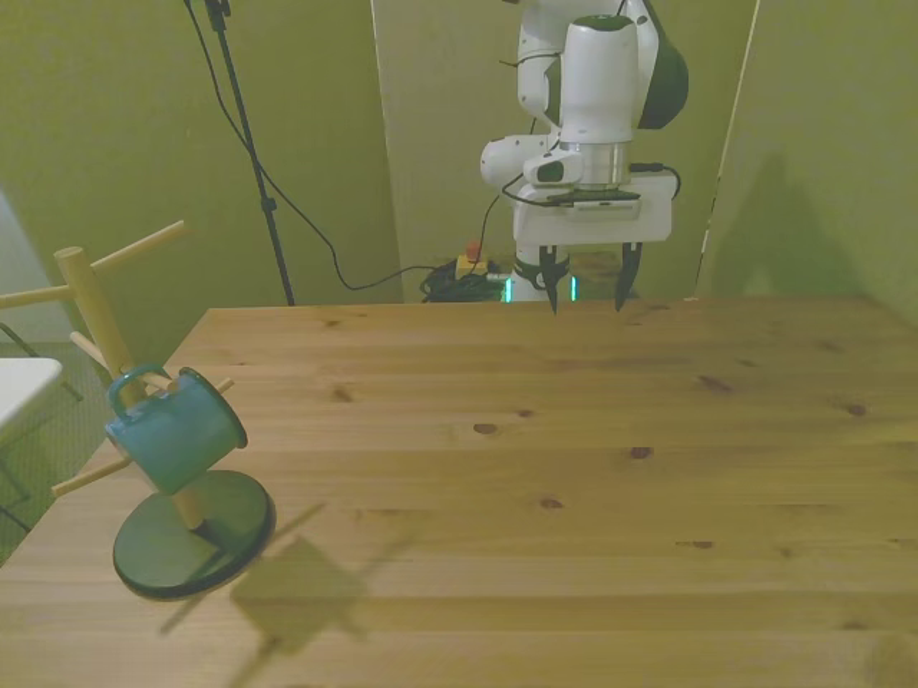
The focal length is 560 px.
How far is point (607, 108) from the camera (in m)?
0.620
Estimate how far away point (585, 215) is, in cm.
70.0
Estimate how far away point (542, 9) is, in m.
0.827
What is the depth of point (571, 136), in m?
0.652
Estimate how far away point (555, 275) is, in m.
0.743
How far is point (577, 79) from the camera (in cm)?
61.9
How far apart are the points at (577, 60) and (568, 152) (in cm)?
9.6
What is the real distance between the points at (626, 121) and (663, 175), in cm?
9.4
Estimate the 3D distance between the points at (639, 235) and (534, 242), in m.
0.132
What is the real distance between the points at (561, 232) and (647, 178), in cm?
12.2
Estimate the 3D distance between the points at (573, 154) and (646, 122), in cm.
14.0
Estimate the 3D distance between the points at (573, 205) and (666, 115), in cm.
16.6
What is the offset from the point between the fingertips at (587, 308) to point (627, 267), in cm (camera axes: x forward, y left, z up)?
-3.9, -4.4, 5.2
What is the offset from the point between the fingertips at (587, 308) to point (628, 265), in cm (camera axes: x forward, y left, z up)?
-4.0, -4.5, 5.4
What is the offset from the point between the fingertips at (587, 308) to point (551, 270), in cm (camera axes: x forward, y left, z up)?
-3.7, 5.5, 4.9
